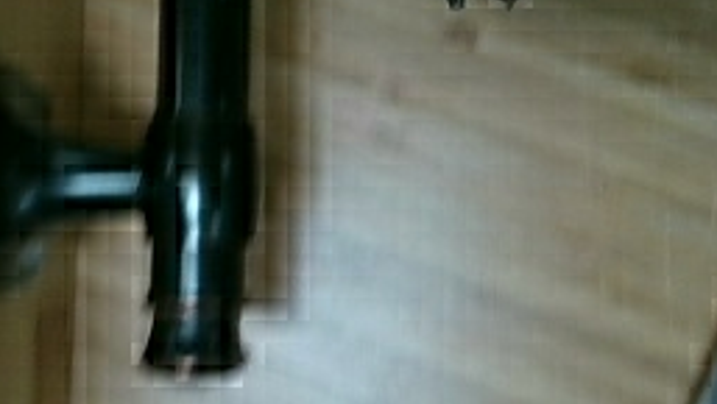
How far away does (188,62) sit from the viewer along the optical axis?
0.188 meters

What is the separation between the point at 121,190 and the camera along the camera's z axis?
0.614ft

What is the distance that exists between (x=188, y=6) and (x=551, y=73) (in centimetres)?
10.7

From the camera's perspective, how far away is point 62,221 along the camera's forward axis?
0.189 m

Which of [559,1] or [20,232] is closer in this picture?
[20,232]

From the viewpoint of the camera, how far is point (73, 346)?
250 millimetres

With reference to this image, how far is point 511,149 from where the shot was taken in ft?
0.800

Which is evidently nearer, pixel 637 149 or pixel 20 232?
pixel 20 232

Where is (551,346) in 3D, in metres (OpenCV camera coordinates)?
(0.053, 0.040, 0.242)

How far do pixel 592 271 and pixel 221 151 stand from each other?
0.113 m

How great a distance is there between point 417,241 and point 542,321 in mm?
41

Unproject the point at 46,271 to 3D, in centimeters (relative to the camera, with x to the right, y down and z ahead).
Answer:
(-8.4, 1.9, 22.9)

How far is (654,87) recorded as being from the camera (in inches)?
9.51

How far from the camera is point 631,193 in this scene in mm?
242

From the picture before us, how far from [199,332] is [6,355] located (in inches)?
2.22

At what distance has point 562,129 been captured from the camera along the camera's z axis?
0.243 metres

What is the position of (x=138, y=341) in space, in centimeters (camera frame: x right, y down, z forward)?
(-6.4, 4.0, 24.9)

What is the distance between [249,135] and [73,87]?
80 mm

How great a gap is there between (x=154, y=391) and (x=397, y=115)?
0.346ft

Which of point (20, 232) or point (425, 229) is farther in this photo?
point (425, 229)

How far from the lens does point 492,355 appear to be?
0.798 ft
